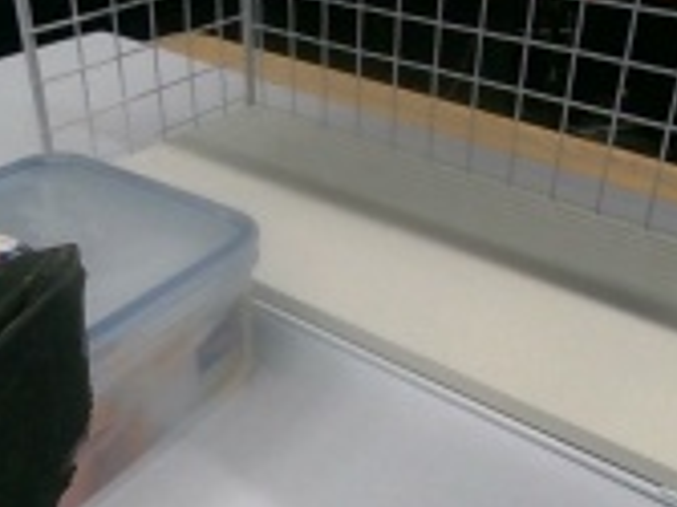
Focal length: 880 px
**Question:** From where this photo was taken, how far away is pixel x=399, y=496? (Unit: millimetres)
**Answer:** The camera is 300 millimetres from pixel x=399, y=496.

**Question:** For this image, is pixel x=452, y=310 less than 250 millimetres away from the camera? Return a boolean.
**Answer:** False

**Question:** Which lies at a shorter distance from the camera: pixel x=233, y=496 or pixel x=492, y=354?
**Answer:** The closer one is pixel x=233, y=496.

